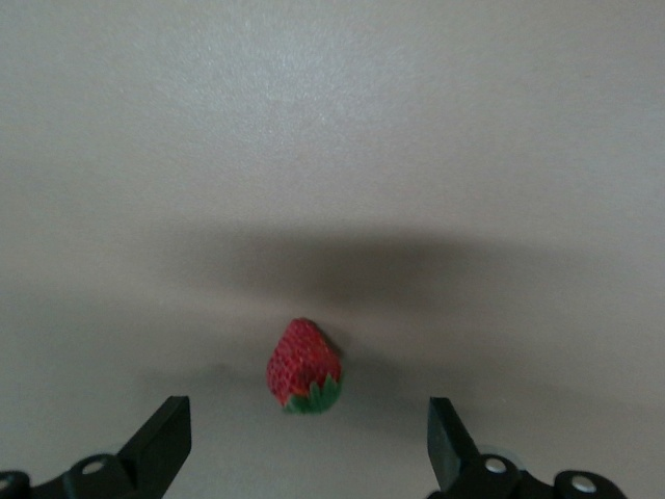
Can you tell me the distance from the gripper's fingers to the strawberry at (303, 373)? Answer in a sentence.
The distance separating the strawberry at (303, 373) from the fingertips is 0.015m.

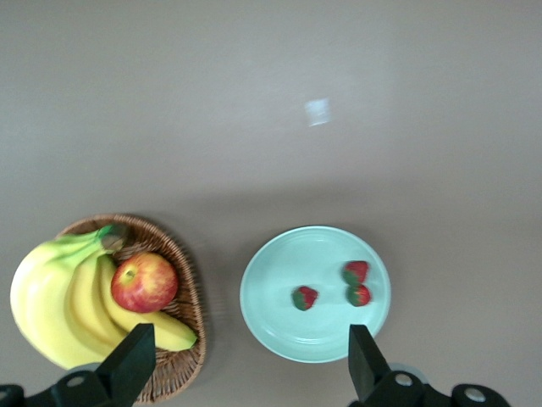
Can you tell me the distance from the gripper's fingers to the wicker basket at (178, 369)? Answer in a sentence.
The distance separating the wicker basket at (178, 369) from the fingertips is 0.375m.

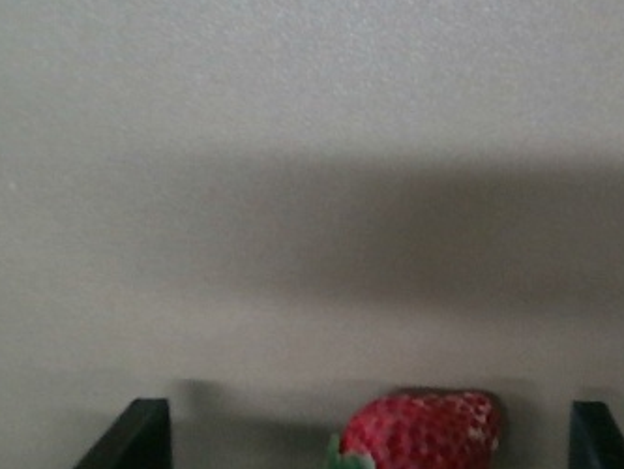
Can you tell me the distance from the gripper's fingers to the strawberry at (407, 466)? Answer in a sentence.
The distance separating the strawberry at (407, 466) from the fingertips is 0.029m.

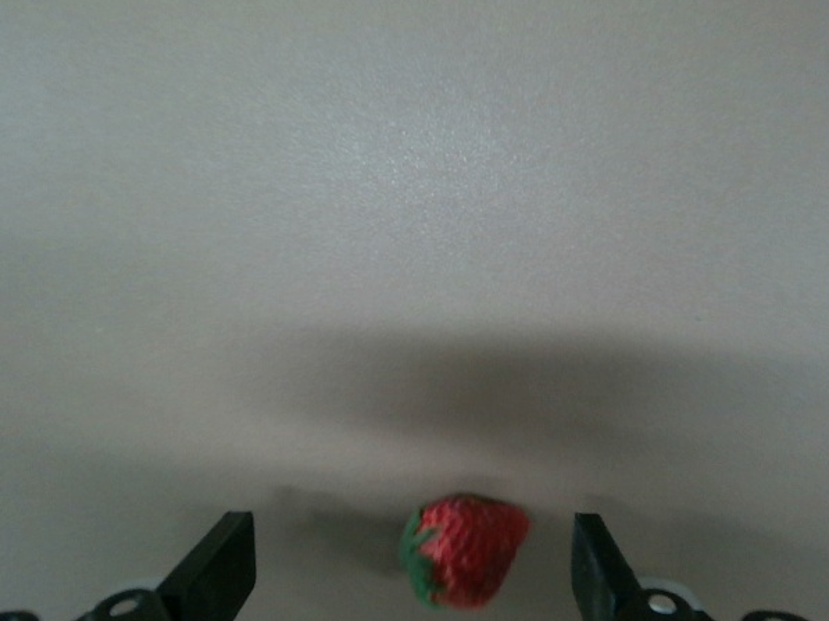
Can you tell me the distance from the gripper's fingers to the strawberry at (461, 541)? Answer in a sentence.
The distance separating the strawberry at (461, 541) from the fingertips is 0.019m.

